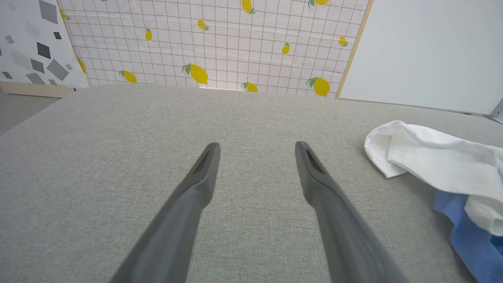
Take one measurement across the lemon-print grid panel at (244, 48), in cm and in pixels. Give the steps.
Actual size ≈ 127.0 cm
Endpoints: (73, 48), (353, 48)
Size in the image = 353 - 73 = 280 px
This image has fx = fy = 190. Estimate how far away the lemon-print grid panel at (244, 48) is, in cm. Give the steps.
Distance from the camera = focal length · actual size / size in the image = 190 · 127.0 / 280 = 86.2 cm
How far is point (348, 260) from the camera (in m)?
0.05
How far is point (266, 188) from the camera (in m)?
0.21
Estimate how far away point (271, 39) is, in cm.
81.4
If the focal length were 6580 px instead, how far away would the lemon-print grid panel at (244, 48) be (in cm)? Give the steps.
Distance from the camera = focal length · actual size / size in the image = 6580 · 127.0 / 280 = 2984.5 cm
